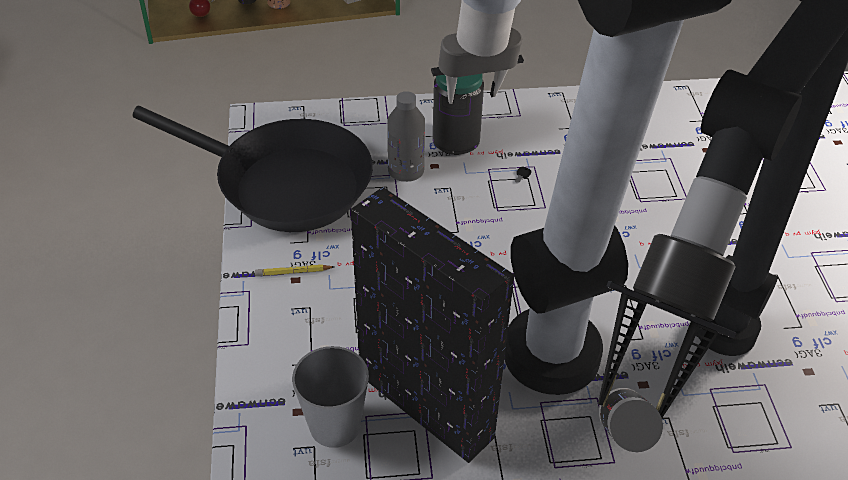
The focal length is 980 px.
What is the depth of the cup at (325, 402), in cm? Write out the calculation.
Actual size ≈ 12.2 cm
Edge pixels: (319, 443), (335, 346)
Size in the image = √((335 − 319)² + (443 − 346)²) = 98 px
Distance from the camera = focal length × actual size ÷ size in the image = 980 × 12.2 ÷ 98 = 122.0 cm
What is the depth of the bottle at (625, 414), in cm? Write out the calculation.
Actual size ≈ 5.8 cm
Edge pixels: (608, 397), (654, 443)
Size in the image = √((654 − 608)² + (443 − 397)²) = 65 px
Distance from the camera = focal length × actual size ÷ size in the image = 980 × 5.8 ÷ 65 = 87.4 cm
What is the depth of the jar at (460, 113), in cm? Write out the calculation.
Actual size ≈ 7.6 cm
Edge pixels: (433, 113), (481, 114)
Size in the image = √((481 − 433)² + (114 − 113)²) = 48 px
Distance from the camera = focal length × actual size ÷ size in the image = 980 × 7.6 ÷ 48 = 155.2 cm
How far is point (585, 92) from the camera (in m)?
0.96
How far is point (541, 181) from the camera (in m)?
1.58
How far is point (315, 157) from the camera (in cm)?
160.3
